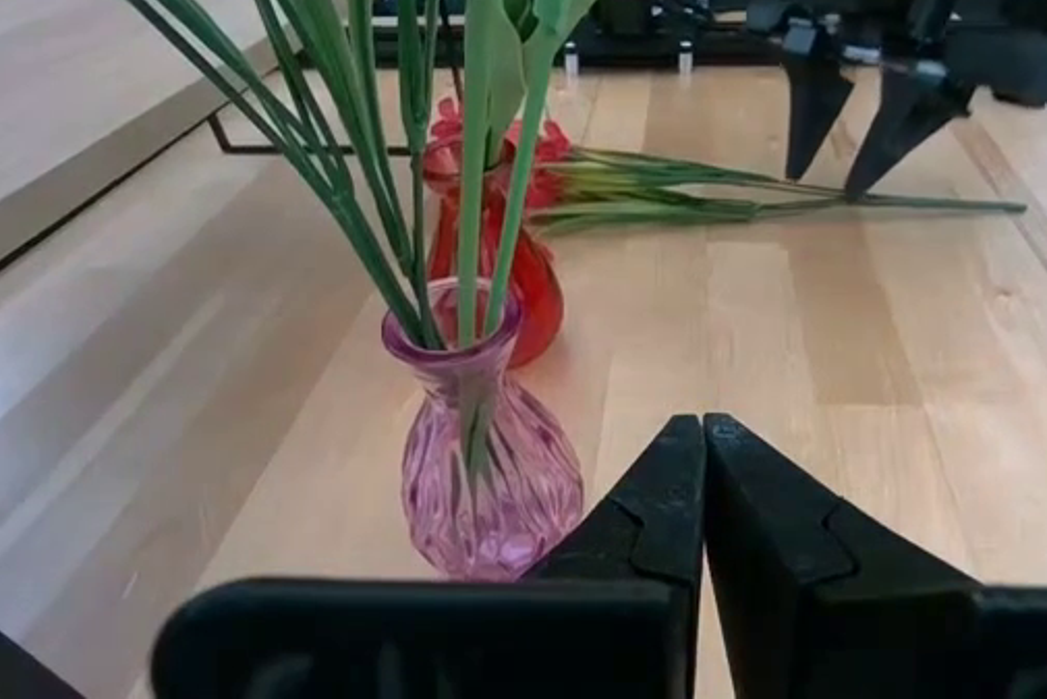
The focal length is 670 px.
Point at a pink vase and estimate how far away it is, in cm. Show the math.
Position in the image: (479, 446)
Endpoints: (404, 453), (562, 431)
Span in the image = √((562 - 404)² + (453 - 431)²) = 160 px
Real span ≈ 5.1 cm
Distance = focal length × real span / span in the image = 670 × 5.1 / 160 = 21.4 cm
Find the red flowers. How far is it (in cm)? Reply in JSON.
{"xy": [782, 185], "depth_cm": 45.4}
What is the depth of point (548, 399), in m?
0.315
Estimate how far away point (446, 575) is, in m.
0.228
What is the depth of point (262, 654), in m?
0.037
